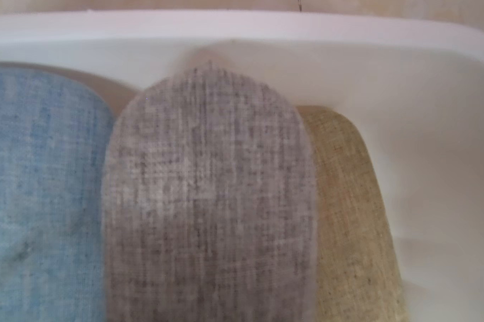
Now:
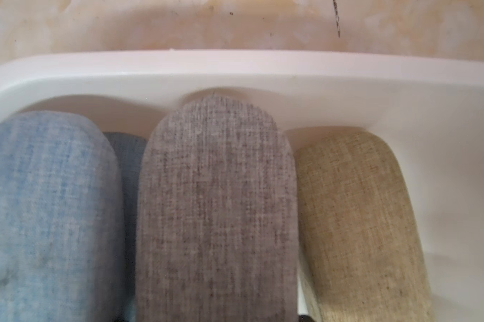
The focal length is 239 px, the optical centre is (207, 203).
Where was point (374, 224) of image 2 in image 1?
[339, 209]
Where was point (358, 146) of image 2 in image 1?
[319, 125]
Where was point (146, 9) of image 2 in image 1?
out of view
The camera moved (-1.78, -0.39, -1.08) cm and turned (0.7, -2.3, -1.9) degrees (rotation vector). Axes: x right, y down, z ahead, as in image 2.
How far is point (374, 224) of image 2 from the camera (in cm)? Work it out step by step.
Same point in image 1: (339, 209)
Lens distortion: small
With the camera's turn undone = (339, 209) rotated by (-0.7, 2.3, 1.9) degrees = (352, 217)
Disparity in x = 352 − 374 = -22 px
Pixels from centre = 352 − 207 = 145 px
Depth = (focal length × move right − pixels from centre × move ahead) / disparity = (239 × (-1.78) − 145 × (-1.08)) / (-22) = (-425.42 − (-156.6)) / (-22) = -268.82 / (-22) = 12.2 cm
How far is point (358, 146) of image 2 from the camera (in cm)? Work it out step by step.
Same point in image 1: (319, 125)
Lens distortion: small
With the camera's turn undone = (319, 125) rotated by (-0.7, 2.3, 1.9) degrees = (333, 131)
Disparity in x = 333 − 358 = -25 px
Pixels from centre = 333 − 207 = 126 px
Depth = (focal length × move right − pixels from centre × move ahead) / disparity = (239 × (-1.78) − 126 × (-1.08)) / (-25) = (-425.42 − (-136.08)) / (-25) = -289.34 / (-25) = 11.6 cm
